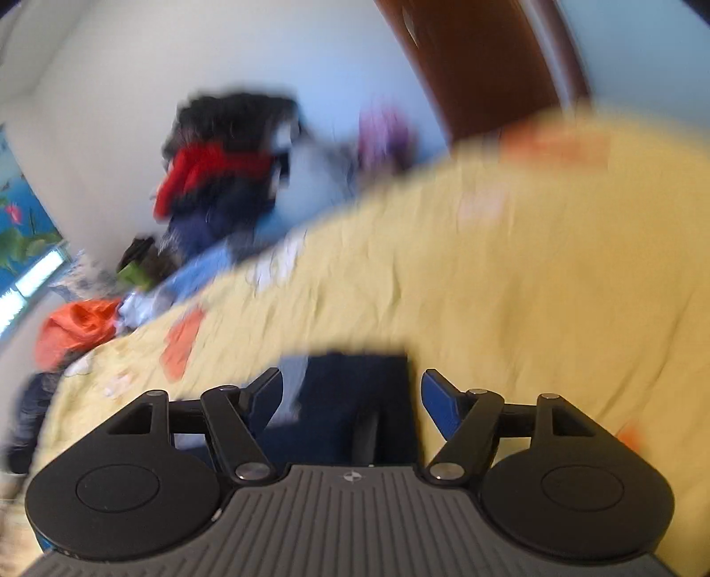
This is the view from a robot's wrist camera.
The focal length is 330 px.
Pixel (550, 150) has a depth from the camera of 328 mm.
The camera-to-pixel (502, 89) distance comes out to 1711 mm.
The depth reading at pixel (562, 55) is 712 mm.
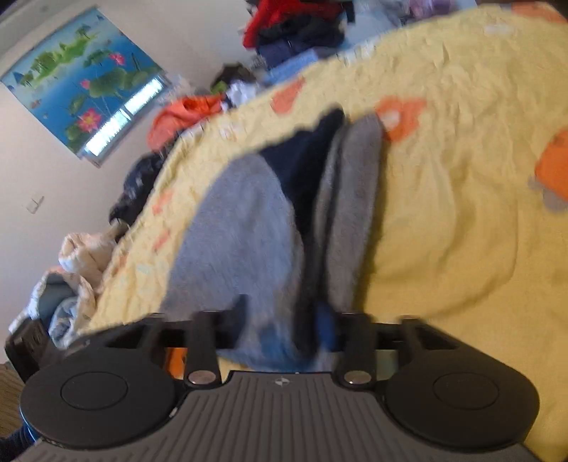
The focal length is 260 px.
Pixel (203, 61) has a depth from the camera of 2426 mm.
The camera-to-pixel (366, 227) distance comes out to 177 mm.
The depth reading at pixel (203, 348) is 68 mm.
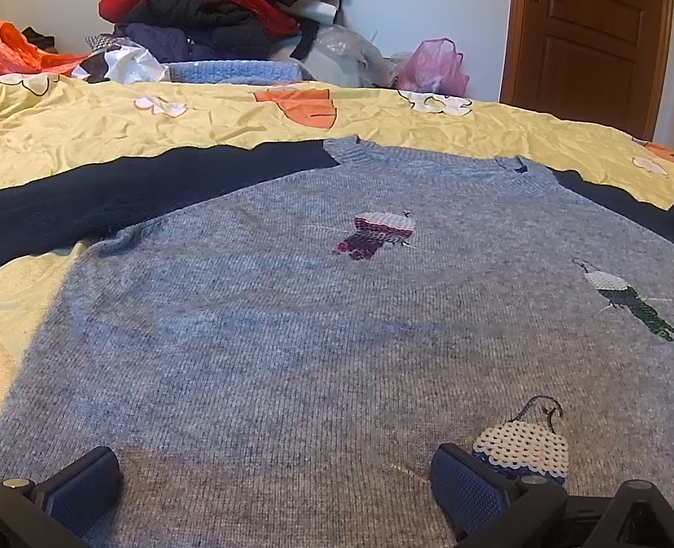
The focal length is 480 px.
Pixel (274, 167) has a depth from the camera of 358 mm.
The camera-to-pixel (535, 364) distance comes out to 191 mm.
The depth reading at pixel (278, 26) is 1654 mm.
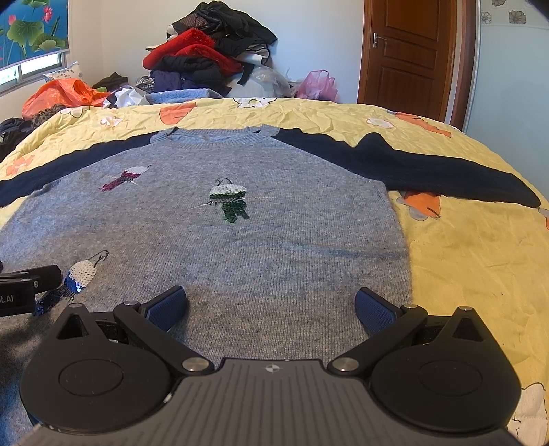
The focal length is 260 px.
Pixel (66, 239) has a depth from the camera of 181 mm.
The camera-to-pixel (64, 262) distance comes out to 160 mm.
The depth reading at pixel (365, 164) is 282 mm.
